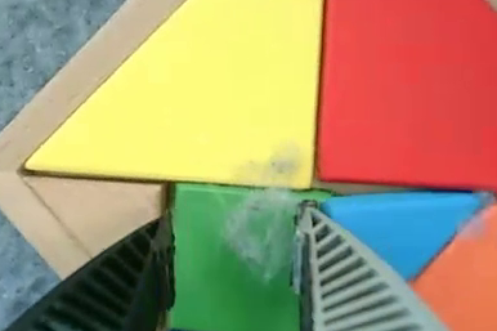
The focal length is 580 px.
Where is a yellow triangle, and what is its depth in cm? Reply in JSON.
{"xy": [211, 104], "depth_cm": 12.7}
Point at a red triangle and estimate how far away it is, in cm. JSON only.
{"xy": [440, 98], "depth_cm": 11.8}
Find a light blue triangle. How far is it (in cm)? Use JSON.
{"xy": [406, 227], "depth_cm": 12.0}
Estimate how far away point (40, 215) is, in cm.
14.1
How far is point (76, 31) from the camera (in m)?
0.142
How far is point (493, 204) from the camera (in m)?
0.118
